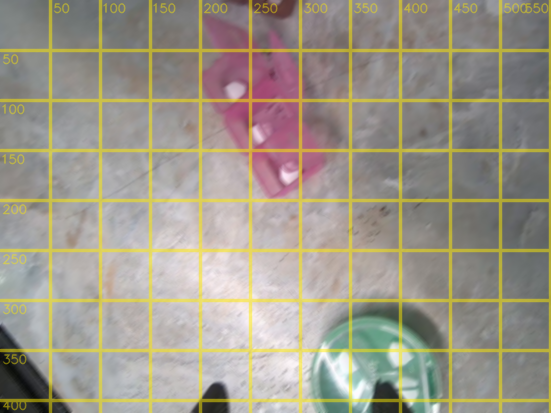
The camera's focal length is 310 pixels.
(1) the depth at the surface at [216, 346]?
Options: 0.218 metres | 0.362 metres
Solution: 0.218 metres
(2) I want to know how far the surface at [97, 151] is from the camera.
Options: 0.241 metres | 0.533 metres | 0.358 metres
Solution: 0.241 metres
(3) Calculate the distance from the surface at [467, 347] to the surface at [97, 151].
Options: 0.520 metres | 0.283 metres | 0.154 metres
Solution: 0.283 metres
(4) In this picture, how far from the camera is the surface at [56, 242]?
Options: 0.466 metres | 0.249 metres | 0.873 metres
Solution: 0.249 metres
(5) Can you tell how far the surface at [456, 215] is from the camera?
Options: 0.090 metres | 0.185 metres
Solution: 0.185 metres
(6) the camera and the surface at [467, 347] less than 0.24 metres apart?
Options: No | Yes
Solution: Yes
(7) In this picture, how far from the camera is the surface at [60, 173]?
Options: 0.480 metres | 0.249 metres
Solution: 0.249 metres
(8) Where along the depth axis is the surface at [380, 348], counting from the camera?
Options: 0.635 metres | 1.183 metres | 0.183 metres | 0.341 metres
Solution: 0.183 metres
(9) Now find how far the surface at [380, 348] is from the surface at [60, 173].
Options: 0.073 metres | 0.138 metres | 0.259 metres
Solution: 0.259 metres
